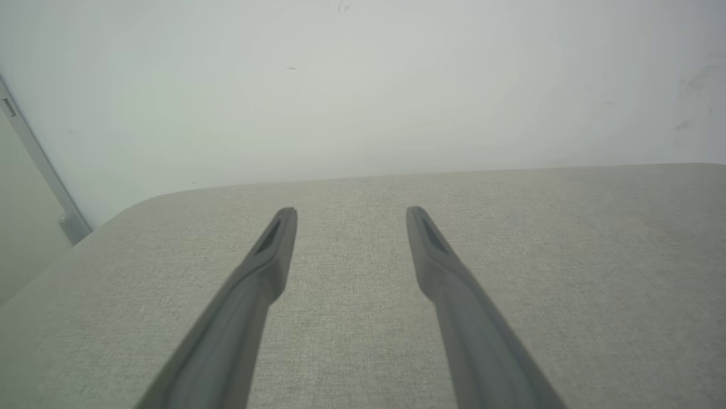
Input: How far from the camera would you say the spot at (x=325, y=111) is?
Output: 56.8 centimeters.
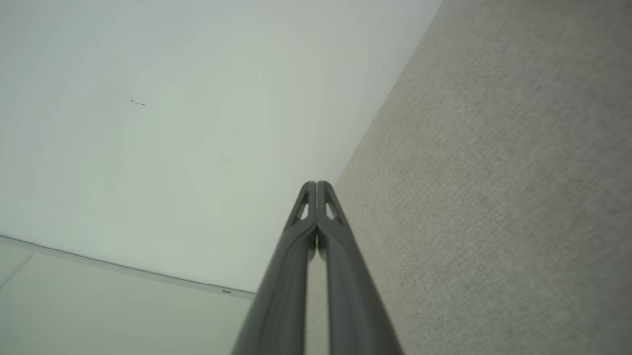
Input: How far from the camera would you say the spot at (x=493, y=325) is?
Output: 14.0 centimeters.
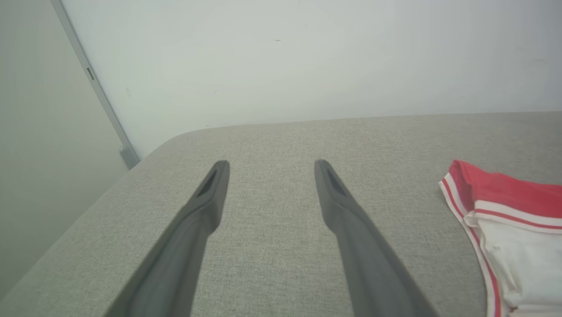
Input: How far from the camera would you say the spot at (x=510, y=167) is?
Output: 26.2 centimeters.
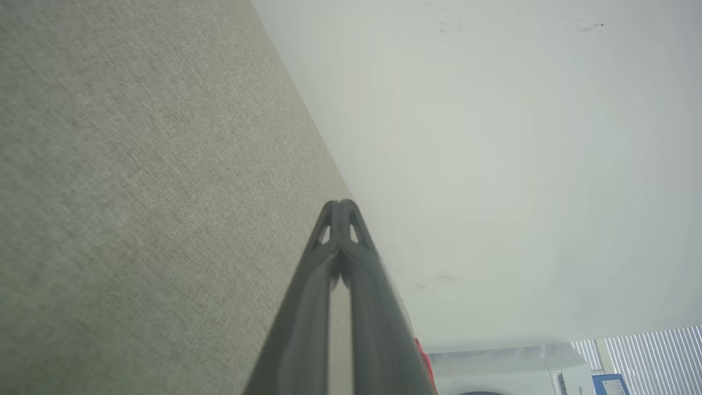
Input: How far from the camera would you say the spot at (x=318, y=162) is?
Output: 37.2 centimeters.
